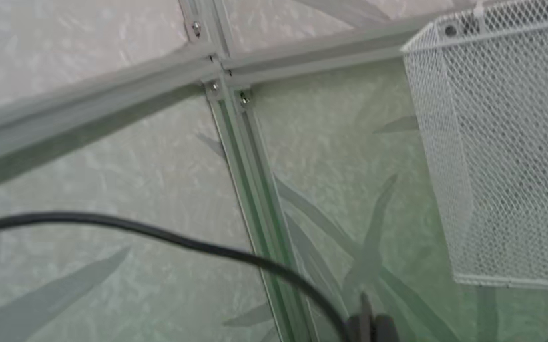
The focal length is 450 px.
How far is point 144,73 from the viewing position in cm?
43.0

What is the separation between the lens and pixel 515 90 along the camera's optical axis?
26.7cm

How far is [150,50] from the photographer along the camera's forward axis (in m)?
0.477

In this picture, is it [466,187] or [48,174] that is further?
[48,174]

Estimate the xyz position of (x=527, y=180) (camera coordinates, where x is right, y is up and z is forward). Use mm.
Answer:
(174, -8, 286)

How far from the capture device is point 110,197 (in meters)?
0.454

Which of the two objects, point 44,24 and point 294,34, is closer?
point 44,24

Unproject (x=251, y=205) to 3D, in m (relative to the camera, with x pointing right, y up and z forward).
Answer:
(-0.021, -0.034, 0.560)

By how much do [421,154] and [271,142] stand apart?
0.184 meters

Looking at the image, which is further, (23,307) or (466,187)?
(23,307)

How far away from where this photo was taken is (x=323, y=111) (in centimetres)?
48.7

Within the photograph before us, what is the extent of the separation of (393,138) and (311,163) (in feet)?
0.359

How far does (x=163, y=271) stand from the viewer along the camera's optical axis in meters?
0.500

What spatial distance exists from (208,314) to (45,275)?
0.180 meters

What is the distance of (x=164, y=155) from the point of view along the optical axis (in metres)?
0.496

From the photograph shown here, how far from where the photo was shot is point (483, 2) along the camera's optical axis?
1.063 feet

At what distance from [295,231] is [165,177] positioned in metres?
0.172

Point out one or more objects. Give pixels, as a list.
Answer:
- black cable (79, 219)
